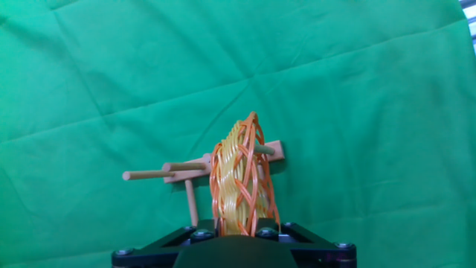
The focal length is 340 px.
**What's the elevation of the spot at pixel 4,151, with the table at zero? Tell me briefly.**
It's 0.0 cm up.

